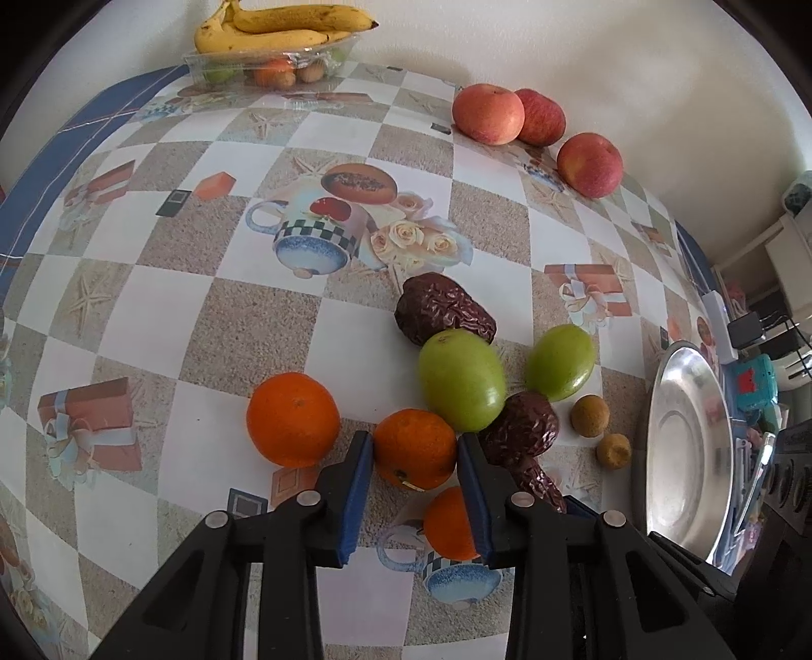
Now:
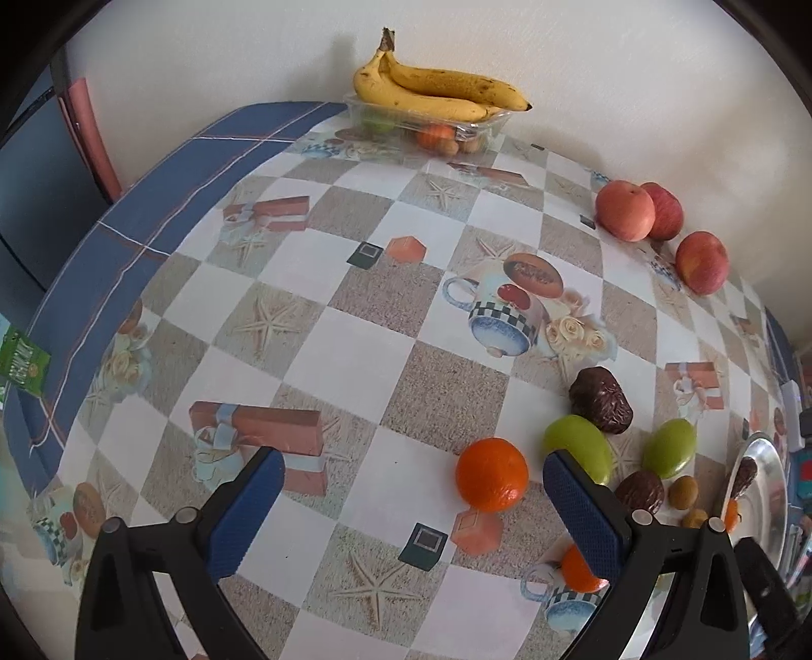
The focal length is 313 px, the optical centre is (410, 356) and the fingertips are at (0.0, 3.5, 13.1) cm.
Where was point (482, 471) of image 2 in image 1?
[267, 415]
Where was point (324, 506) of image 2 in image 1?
[142, 481]
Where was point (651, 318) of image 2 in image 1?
[521, 216]
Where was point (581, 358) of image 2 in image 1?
[420, 266]
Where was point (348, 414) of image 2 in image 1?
[150, 373]
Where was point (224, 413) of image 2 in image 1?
[59, 402]
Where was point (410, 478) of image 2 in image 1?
[214, 436]
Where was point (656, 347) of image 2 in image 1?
[530, 247]
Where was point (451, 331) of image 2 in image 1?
[253, 260]
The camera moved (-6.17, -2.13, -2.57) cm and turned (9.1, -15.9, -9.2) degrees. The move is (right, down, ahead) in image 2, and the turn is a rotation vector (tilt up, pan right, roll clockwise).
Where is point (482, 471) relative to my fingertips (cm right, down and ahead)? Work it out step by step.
In image 1: (267, 415)
Lens distortion: too large to triangulate
Estimated depth: about 13.9 cm
Right of the camera: about 3.4 cm
Down from the camera: about 5.4 cm
Offset = (right, down, depth) - fingertips = (3.4, 5.4, 13.9) - (0.0, 3.5, 13.1) = (3.4, 1.9, 0.8) cm
Is that point where the fingertips would close? no
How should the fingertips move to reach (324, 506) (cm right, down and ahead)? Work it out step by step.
In image 1: (142, 481)
Lens distortion: too large to triangulate
Estimated depth: about 15.1 cm
Right of the camera: about -4.7 cm
Down from the camera: about 8.1 cm
Offset = (right, down, depth) - fingertips = (-4.7, 8.1, 15.1) - (0.0, 3.5, 13.1) = (-4.7, 4.6, 2.0) cm
Is that point where the fingertips would close? no
